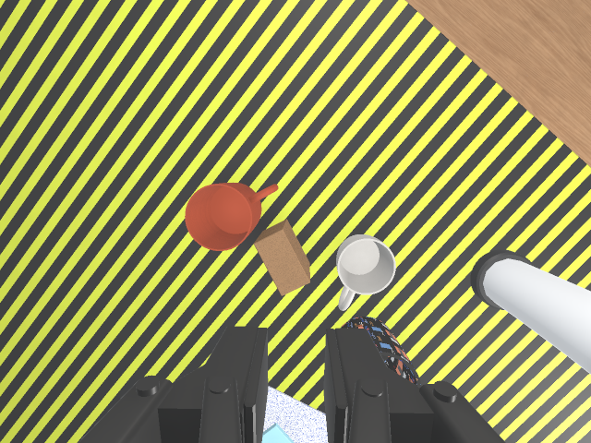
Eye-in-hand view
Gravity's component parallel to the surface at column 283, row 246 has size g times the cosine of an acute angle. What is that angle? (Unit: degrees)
90°
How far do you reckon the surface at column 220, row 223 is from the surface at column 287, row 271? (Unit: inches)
6.1 inches
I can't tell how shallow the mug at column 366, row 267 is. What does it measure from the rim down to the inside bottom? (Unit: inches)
2.6 inches
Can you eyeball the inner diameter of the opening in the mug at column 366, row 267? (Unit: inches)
2.9 inches
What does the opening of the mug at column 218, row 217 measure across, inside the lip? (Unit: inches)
3.2 inches
